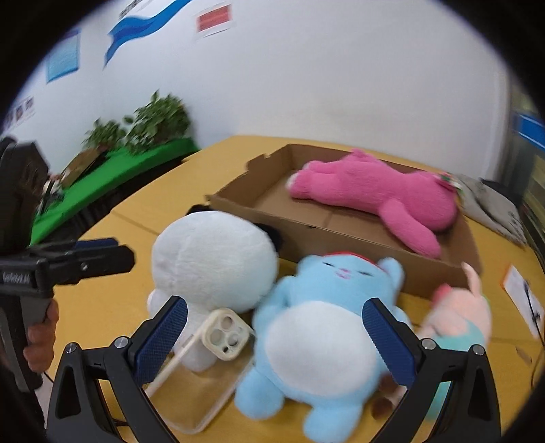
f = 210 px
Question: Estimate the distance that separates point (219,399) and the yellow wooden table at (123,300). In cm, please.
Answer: 23.1cm

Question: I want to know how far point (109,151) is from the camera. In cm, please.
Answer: 137.0cm

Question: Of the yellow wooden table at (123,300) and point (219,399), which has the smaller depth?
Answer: point (219,399)

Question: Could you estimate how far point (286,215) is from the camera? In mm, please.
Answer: 421mm

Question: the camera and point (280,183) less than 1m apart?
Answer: yep

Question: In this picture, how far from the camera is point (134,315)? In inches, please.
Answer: 10.1in

